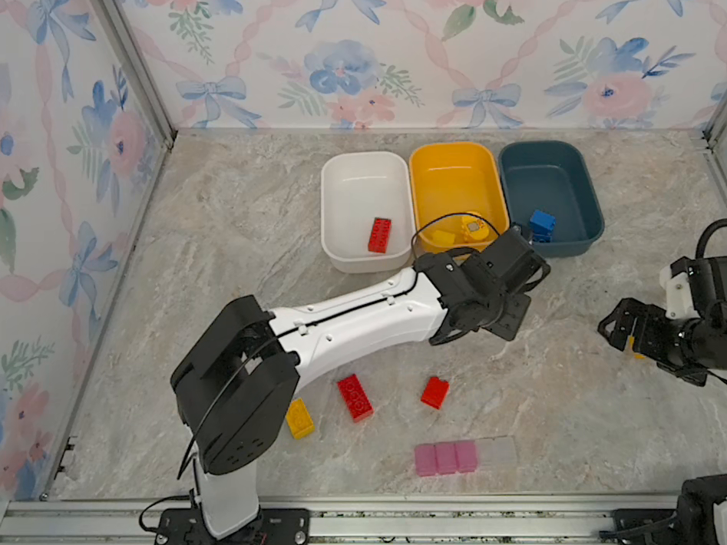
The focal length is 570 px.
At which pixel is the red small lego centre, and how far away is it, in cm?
(435, 390), 88.1 cm
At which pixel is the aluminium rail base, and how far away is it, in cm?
(597, 543), 76.7 cm
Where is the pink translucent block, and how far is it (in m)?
(498, 453), 0.823 m
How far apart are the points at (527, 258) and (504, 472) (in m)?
0.361
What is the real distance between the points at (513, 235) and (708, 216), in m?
0.635
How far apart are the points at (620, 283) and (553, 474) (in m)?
0.352
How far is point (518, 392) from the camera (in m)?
0.881
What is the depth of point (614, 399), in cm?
88.0
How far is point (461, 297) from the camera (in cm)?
60.3
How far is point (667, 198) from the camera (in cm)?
112.5
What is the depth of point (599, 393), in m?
0.885
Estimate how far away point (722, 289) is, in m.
0.619
